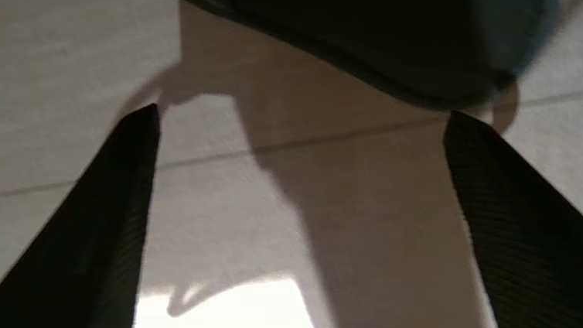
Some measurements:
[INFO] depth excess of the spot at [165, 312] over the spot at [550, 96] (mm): 73
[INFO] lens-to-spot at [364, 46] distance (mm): 212
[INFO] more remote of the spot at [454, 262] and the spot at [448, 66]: spot at [454, 262]
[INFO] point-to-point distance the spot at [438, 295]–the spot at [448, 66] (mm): 121
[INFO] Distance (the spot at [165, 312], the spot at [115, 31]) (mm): 161
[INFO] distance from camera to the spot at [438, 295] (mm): 263
